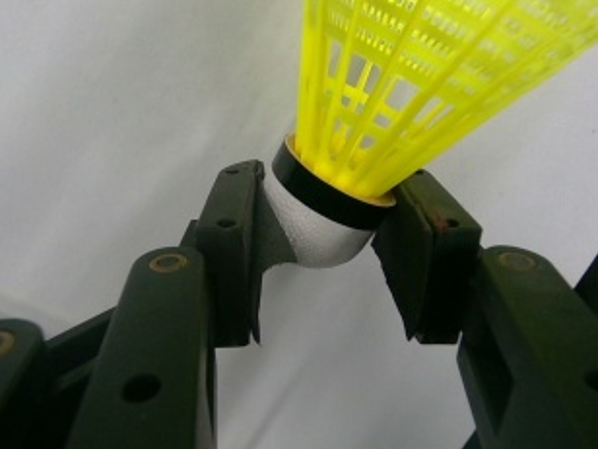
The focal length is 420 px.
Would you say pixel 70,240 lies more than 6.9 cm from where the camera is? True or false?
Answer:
true
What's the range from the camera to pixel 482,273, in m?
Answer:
0.076 m
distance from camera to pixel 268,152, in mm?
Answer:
128 mm
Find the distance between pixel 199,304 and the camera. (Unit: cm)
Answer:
6.6 cm
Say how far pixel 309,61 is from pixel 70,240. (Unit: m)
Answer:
0.090 m
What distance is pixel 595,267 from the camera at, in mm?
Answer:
232 mm
